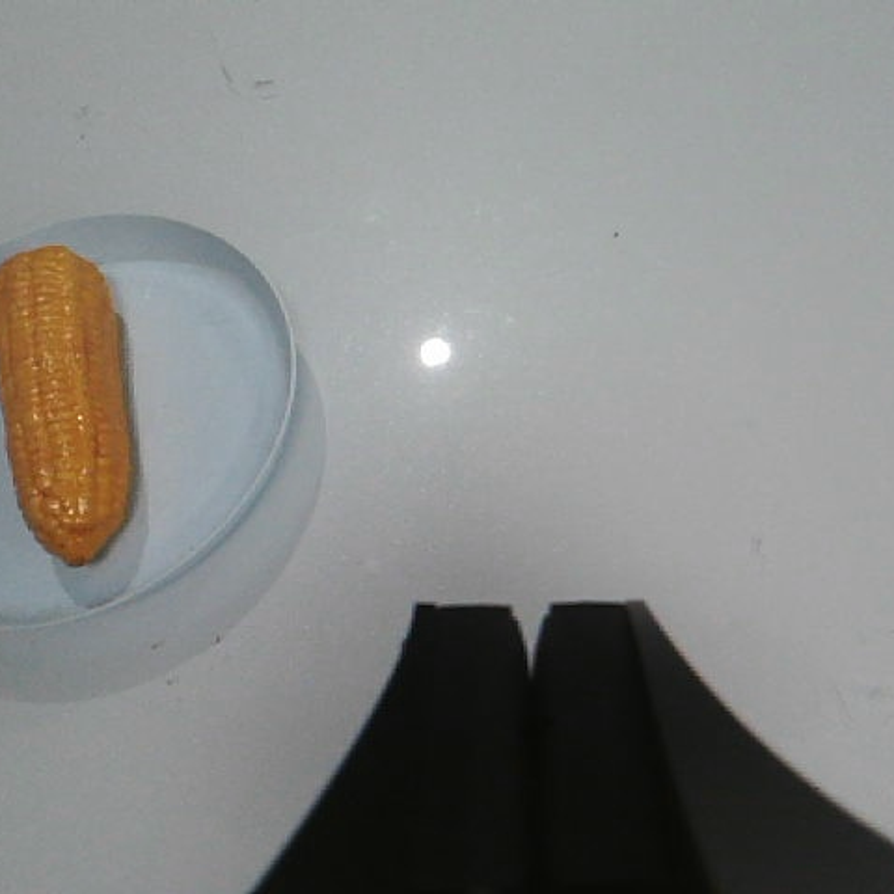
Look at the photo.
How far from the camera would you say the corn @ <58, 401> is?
340 millimeters
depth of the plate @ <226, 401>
381 millimeters
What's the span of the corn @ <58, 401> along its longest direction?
131 millimeters
